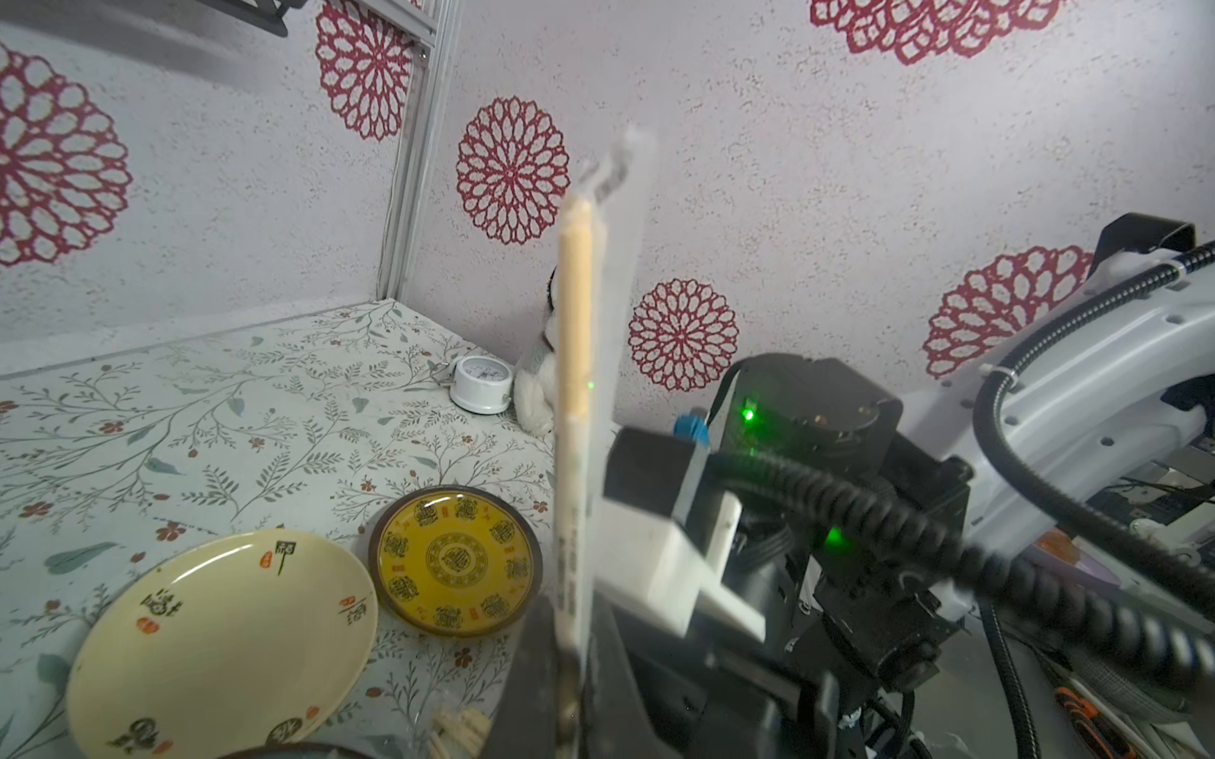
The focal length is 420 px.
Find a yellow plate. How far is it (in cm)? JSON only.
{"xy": [453, 551], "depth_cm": 39.1}
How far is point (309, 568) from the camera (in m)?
0.324
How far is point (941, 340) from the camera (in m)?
0.562
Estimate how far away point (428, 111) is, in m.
0.703
